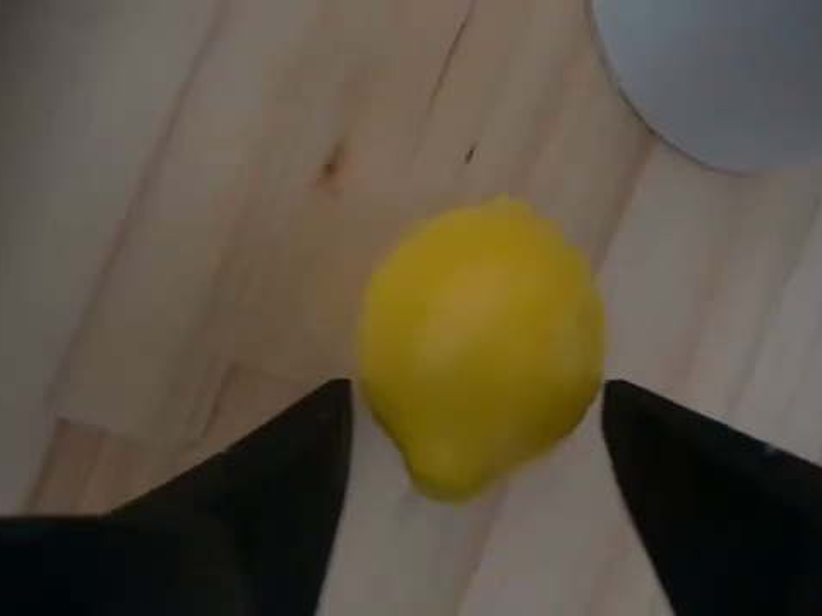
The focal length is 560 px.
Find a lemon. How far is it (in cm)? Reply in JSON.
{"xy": [482, 343], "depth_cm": 9.4}
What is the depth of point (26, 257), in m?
0.096
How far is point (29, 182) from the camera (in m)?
0.095
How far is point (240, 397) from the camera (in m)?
0.109
